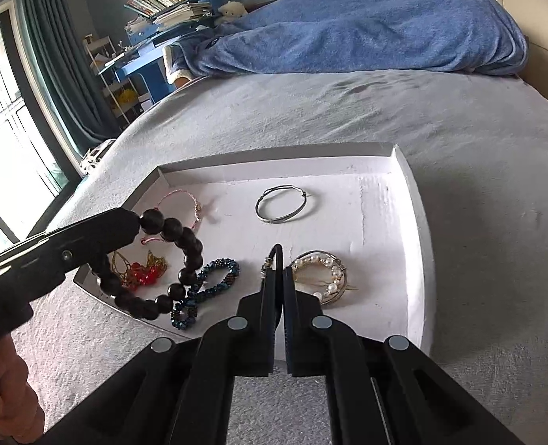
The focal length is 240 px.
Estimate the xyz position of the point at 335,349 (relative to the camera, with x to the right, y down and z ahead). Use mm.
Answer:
(18, 38, 64)

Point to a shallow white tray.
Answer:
[418,211]

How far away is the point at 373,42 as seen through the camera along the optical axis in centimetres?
55.4

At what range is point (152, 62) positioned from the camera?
3.826 feet

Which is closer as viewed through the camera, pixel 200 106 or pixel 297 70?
pixel 200 106

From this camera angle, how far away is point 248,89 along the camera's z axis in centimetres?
60.7

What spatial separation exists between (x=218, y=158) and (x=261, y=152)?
5.3 centimetres

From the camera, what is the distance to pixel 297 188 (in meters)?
0.235

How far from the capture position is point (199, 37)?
803 millimetres

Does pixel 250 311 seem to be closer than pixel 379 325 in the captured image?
Yes

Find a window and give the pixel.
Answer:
[0, 117]

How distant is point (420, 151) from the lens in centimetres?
24.7

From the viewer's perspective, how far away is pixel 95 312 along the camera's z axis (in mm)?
192

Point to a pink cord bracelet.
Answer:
[185, 199]

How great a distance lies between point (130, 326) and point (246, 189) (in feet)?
0.601

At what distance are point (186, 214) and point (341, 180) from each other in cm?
16.9

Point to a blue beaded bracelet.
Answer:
(209, 286)

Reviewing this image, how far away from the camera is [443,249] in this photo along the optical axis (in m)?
0.155

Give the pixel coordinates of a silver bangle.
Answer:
(282, 203)

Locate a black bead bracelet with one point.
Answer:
(185,247)

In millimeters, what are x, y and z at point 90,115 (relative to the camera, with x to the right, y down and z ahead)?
(-1467, -842, 1372)

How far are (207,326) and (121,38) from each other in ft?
7.555

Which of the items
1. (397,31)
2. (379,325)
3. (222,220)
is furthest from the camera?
(397,31)
